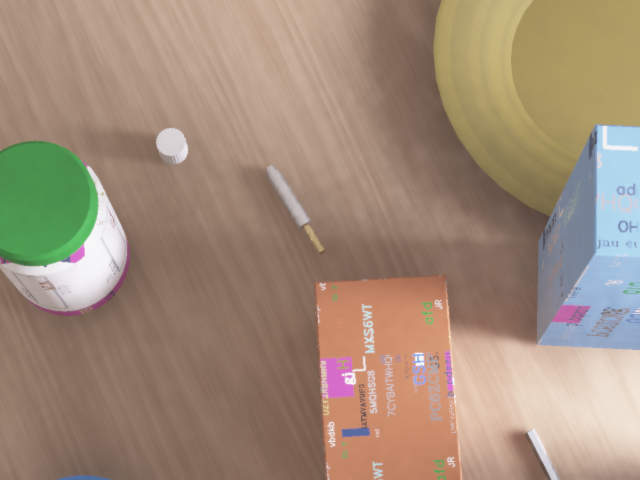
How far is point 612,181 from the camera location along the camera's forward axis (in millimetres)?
672

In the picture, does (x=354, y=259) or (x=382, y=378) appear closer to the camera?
(x=382, y=378)

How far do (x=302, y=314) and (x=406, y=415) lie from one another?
112 mm

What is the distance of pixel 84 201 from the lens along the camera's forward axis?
753mm

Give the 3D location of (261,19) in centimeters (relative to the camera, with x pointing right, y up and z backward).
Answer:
(-3.3, 12.4, -90.3)

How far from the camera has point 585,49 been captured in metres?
0.892

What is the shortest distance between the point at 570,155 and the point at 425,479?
0.214 metres

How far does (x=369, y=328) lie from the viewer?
0.781m

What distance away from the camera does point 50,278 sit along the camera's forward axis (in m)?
0.773

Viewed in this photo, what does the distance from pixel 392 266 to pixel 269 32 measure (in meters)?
0.151

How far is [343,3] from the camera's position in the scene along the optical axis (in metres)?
0.905

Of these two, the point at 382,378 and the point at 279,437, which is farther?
the point at 279,437

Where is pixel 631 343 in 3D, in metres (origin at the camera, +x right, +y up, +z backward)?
(0.162, -0.054, -0.836)

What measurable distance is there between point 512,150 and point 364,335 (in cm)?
15.3

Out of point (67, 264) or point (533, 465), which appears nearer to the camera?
point (67, 264)

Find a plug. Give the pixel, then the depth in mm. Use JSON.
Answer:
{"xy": [293, 205], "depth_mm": 867}

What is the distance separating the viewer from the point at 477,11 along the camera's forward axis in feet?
2.915

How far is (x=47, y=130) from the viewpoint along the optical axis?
88.7cm
